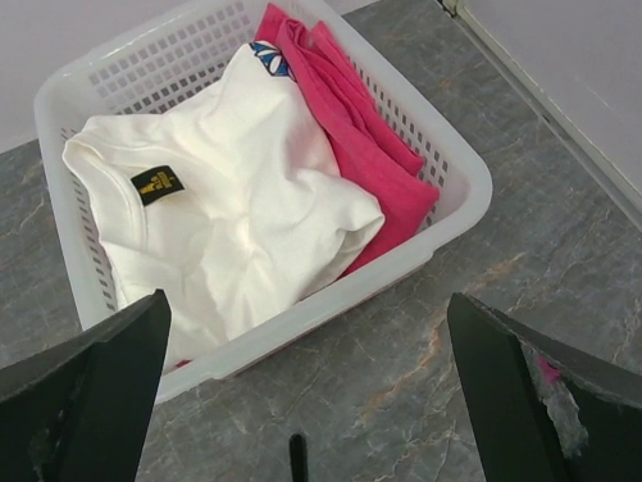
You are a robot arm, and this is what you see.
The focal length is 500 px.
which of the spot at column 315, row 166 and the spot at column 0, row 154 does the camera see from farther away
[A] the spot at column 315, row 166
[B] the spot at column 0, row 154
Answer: B
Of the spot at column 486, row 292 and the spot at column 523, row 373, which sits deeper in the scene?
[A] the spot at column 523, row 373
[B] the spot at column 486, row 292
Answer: B
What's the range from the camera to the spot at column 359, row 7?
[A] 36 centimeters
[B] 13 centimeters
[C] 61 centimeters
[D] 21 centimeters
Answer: C
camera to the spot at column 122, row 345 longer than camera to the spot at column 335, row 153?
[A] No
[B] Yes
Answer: A
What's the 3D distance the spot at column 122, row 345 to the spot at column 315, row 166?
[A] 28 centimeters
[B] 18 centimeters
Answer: A
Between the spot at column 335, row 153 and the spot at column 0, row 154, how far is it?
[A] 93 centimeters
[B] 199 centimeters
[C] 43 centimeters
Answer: C
